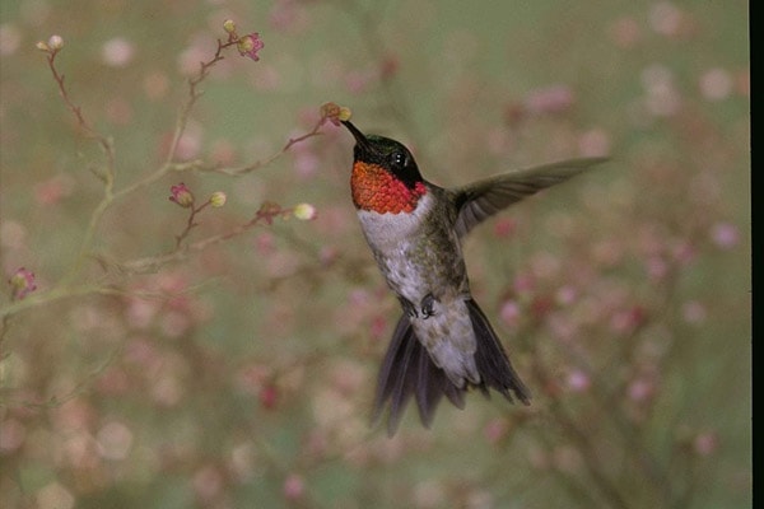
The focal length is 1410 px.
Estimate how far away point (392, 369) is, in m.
0.38
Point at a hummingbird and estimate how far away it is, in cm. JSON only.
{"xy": [434, 274], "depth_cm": 35.4}
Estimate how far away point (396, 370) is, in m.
0.38
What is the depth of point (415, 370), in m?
0.38
